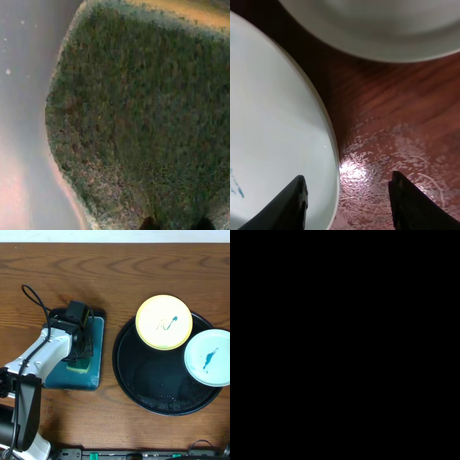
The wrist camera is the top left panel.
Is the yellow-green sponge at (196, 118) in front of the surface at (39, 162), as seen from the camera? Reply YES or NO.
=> YES.
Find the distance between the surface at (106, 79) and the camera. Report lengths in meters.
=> 0.089 meters.
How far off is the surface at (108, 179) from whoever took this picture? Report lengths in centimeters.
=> 9.5 centimeters.
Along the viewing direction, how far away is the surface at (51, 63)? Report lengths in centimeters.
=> 10.3 centimeters.
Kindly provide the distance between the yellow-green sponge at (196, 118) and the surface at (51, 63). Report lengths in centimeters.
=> 4.3 centimeters.
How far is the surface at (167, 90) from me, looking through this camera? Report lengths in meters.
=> 0.084 meters.
